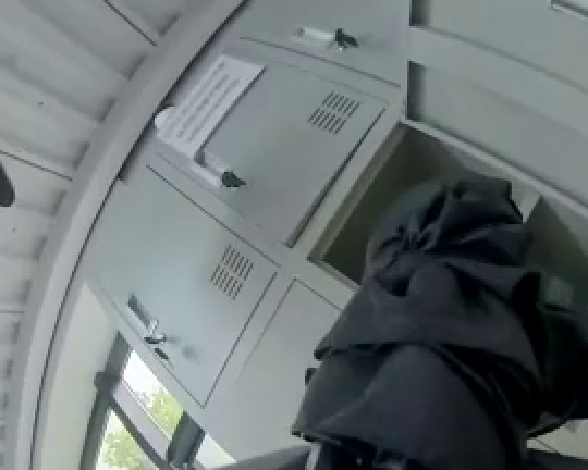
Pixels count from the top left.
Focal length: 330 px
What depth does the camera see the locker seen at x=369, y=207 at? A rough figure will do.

53 centimeters.

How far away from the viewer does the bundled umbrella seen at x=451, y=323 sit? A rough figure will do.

9 centimeters.

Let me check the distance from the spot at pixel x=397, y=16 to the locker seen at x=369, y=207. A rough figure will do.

34 centimeters.

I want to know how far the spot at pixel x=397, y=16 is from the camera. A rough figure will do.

52 centimeters.

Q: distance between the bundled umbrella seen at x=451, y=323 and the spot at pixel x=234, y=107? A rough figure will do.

61 centimeters.

